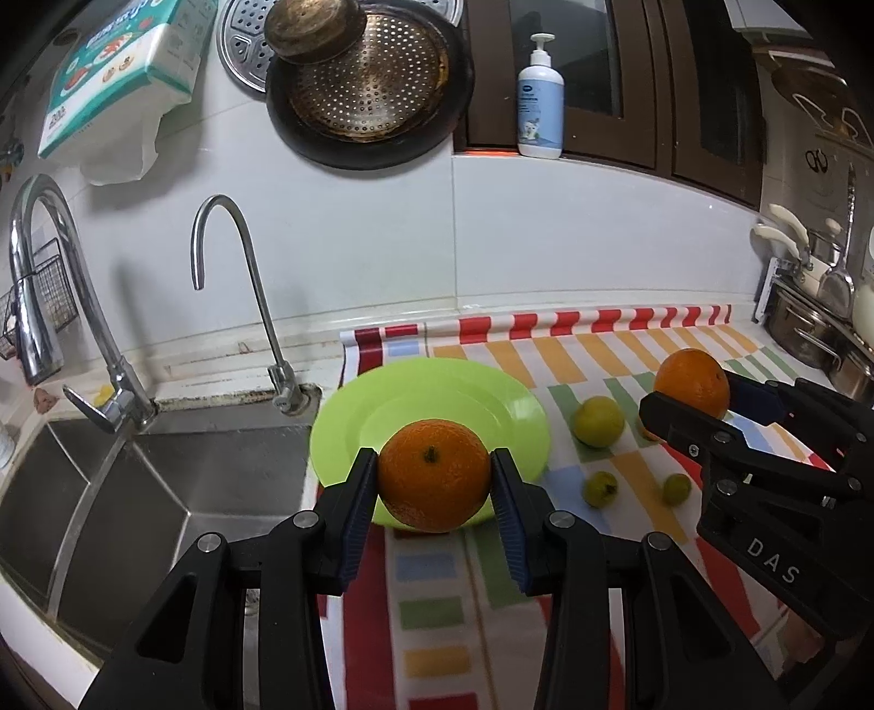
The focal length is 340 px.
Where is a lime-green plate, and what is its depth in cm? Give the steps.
Position in the image: (402, 392)
Edge pixels: (314, 423), (545, 417)
Apparent size = sqrt((545 - 314)**2 + (423 - 417)**2) = 231 px
Actual size ~ 22.1 cm
Depth = focal length * actual size / apparent size = 340 * 22.1 / 231 = 32.5 cm
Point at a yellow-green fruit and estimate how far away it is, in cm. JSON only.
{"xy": [599, 422], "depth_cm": 27.0}
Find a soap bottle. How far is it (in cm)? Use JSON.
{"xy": [544, 122], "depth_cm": 31.6}
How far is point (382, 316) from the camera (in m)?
0.439
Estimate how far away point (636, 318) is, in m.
0.461
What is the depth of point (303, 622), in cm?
4.3
